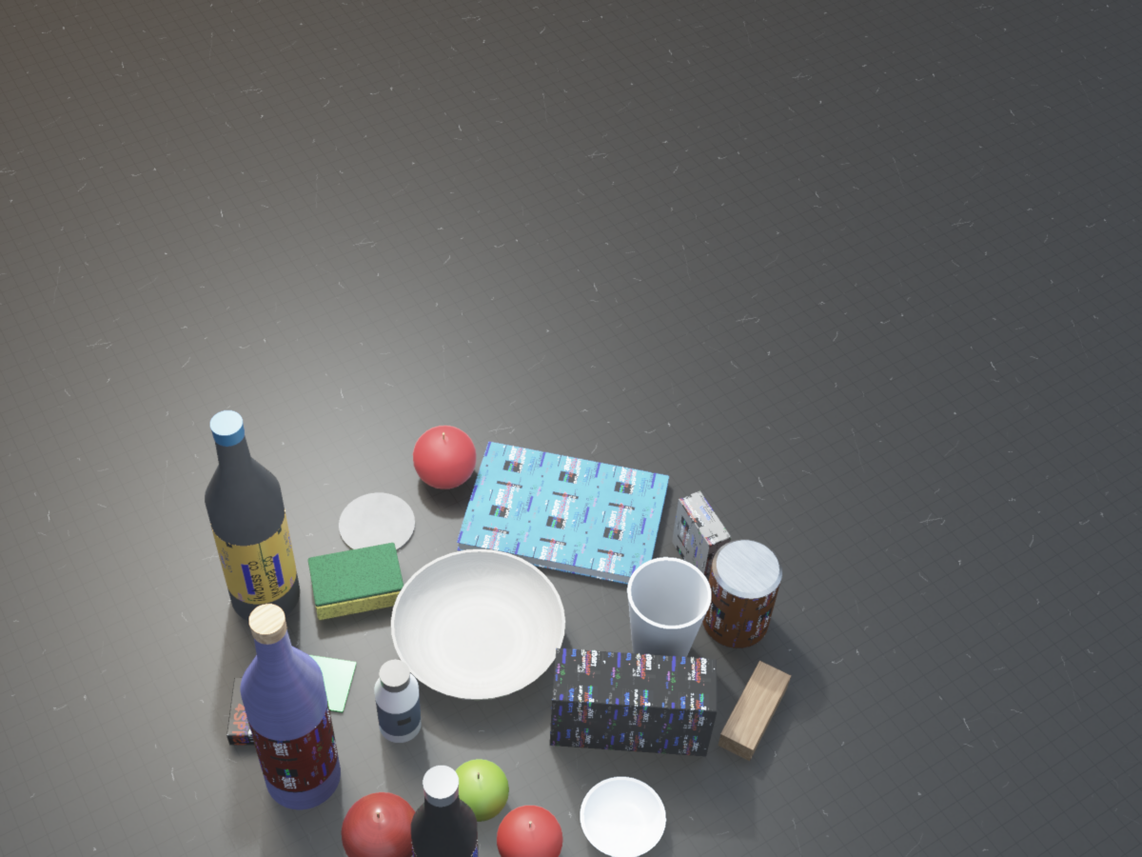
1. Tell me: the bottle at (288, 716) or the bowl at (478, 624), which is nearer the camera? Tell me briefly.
That's the bottle.
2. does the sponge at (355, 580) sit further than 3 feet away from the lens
Yes.
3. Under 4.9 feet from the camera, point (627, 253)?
No.
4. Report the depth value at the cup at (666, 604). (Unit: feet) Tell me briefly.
The cup at (666, 604) sits about 5.2 feet away.
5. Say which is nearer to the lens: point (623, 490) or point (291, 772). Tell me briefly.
Point (291, 772), it seems.
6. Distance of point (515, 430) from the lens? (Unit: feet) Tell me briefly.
Looks like 5.9 feet.
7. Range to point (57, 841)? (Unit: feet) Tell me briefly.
Its depth is about 4.7 feet.
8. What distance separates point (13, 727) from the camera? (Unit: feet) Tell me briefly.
5.0 feet from the camera.
